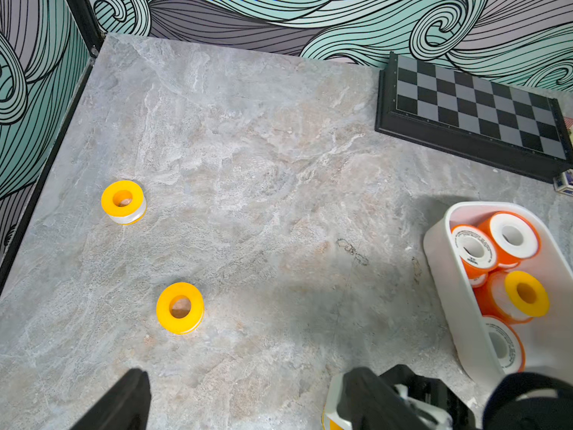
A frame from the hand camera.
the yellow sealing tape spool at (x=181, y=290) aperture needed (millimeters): 60
